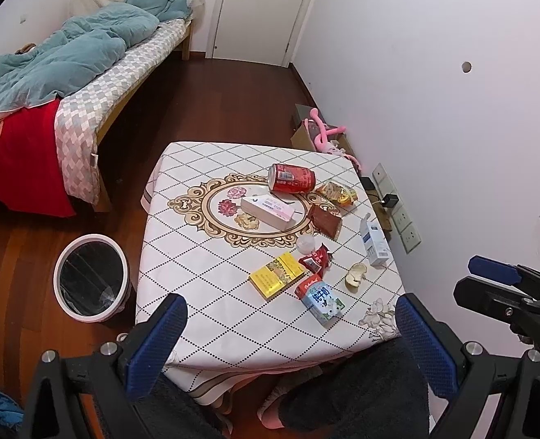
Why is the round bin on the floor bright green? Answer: The round bin is actually white, with a dark inside.
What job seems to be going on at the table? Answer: Clearing up wrappers and small packets
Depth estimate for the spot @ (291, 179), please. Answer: about 58.1 centimeters
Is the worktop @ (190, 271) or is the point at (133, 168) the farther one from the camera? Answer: the point at (133, 168)
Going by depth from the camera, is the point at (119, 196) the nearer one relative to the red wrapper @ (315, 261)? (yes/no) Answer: no
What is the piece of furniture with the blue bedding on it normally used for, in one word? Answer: Sleeping
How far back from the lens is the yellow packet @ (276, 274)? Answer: about 46.9 centimeters
